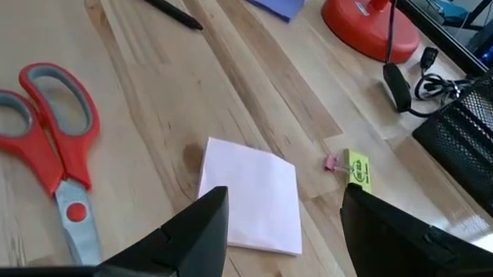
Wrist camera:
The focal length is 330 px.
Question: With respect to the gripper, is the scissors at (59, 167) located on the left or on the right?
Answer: left

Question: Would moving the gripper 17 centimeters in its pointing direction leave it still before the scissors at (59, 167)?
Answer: nope

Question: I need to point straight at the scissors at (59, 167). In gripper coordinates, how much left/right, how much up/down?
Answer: 13.3 centimeters to the left / 2.8 centimeters down

